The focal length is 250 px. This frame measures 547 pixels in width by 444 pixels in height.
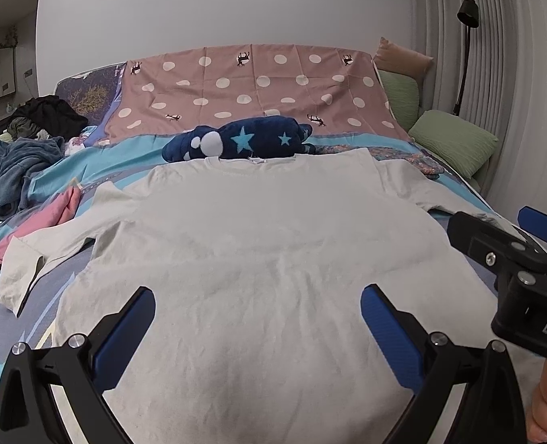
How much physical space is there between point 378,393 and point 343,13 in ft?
5.750

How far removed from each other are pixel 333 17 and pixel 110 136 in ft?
4.643

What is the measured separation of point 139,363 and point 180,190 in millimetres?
266

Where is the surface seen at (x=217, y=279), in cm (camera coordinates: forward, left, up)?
(21.4, 4.9, -5.1)

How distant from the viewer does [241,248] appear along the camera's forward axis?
0.827 ft

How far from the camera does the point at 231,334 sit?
16.9cm

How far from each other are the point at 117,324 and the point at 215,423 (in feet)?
0.323

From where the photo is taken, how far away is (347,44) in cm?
119.5

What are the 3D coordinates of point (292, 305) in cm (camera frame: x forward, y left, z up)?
(19.6, -1.6, -6.9)

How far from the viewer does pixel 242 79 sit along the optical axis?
1.081 metres

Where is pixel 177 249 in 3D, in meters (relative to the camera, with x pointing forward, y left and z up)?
(0.242, 0.099, -0.029)

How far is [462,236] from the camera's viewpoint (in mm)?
95

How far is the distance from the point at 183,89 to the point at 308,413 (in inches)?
49.66

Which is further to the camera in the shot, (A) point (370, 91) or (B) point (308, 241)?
(A) point (370, 91)

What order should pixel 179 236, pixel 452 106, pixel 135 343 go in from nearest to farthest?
1. pixel 135 343
2. pixel 179 236
3. pixel 452 106

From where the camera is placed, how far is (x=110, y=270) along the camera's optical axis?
0.208 m

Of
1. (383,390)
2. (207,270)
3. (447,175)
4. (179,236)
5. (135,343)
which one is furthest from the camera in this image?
(447,175)

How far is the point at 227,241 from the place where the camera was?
25.9cm

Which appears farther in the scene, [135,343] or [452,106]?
[452,106]

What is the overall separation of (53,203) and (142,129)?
526 millimetres

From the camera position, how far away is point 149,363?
13.9 cm

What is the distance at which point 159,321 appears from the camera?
17.1 cm

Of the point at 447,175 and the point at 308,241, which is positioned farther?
the point at 447,175
